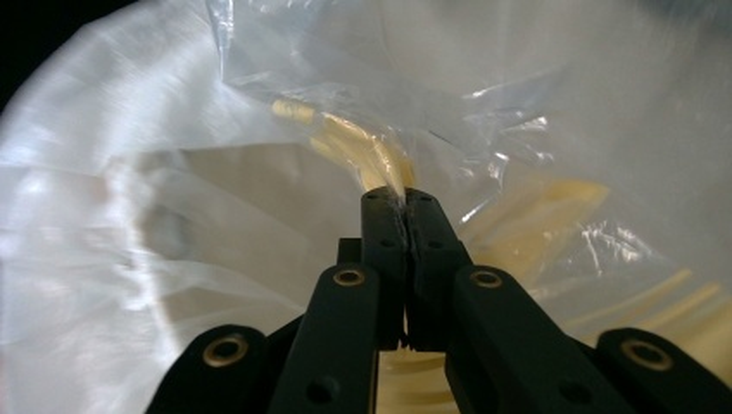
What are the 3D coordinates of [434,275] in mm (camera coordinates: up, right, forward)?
(-14, 14, 77)

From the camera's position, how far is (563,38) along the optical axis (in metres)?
0.167

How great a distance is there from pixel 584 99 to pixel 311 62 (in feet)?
0.383

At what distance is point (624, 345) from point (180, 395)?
65mm

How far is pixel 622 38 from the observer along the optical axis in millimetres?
157

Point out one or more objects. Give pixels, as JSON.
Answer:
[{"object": "bag film", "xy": [380, 163]}]

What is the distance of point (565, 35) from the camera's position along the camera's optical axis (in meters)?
0.166

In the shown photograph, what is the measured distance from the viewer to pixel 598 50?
0.163 metres

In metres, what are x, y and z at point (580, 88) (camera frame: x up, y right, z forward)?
(0.049, 0.090, 0.156)

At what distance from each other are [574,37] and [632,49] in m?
0.023

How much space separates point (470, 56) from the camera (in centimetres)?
16.7

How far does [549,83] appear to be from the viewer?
16.1 centimetres

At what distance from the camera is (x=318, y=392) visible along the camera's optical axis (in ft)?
0.166

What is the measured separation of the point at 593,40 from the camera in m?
0.162
